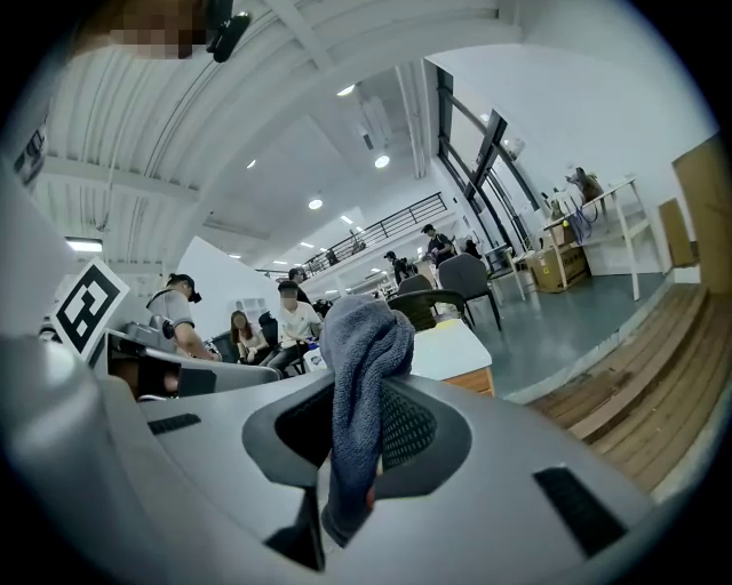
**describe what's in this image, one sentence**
A fisheye view of a gripper with a crumpled grey-blue towel in a bright, white-walled workspace, with several people, chairs, tables and wooden steps in the background.

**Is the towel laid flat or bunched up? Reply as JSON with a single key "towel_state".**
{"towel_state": "bunched up"}

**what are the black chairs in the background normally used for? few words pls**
Sitting on

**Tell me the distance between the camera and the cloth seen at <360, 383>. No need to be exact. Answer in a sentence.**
From the lens, the cloth seen at <360, 383> is about 3 in away.

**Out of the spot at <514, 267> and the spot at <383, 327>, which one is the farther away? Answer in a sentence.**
Seen from the camera, of the spot at <514, 267> and the spot at <383, 327> the further one is the spot at <514, 267>.

